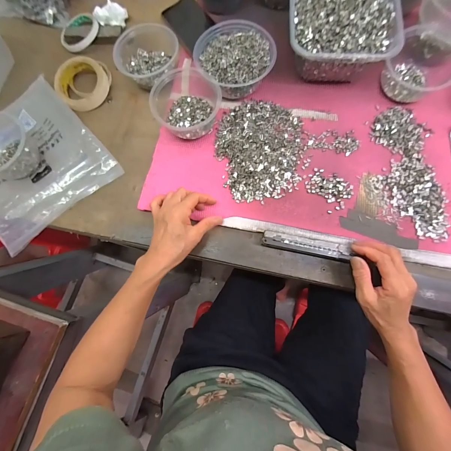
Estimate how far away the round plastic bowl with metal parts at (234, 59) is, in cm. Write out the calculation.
Edge pixels: (208, 28), (257, 87)
True size ≈ 13.9 cm
Size in the image = √((257 - 208)² + (87 - 28)²) = 77 px
Focal length ≈ 240 px
Distance from the camera = focal length · true size / size in the image = 240 · 13.9 / 77 = 43.3 cm
